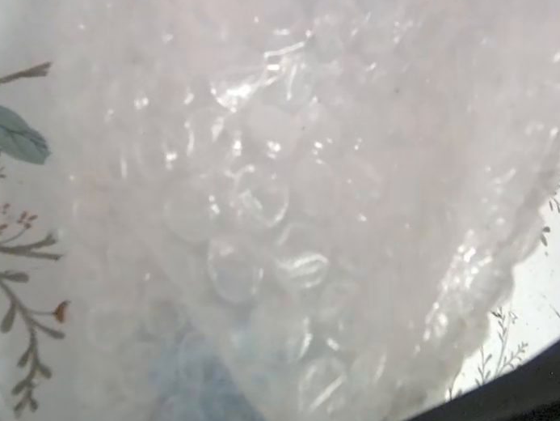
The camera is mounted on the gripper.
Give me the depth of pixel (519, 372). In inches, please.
Maybe 3.6 in.
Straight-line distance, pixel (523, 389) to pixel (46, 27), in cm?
12.4 cm or so.
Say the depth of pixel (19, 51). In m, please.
The camera is 0.127 m from pixel (19, 51).
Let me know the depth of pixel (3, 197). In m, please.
0.122 m or so.
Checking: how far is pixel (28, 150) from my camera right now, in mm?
Looks like 125 mm.
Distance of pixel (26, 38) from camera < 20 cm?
Yes
